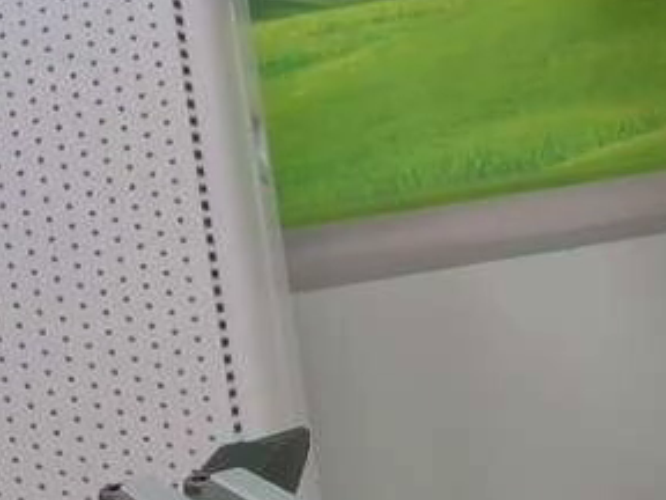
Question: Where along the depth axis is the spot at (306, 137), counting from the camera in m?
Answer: 1.25 m

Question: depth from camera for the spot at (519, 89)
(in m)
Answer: 1.23 m

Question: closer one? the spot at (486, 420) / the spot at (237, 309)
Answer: the spot at (237, 309)

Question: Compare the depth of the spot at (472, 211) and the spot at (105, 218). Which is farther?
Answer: the spot at (472, 211)

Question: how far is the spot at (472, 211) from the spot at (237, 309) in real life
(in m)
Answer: 0.54 m

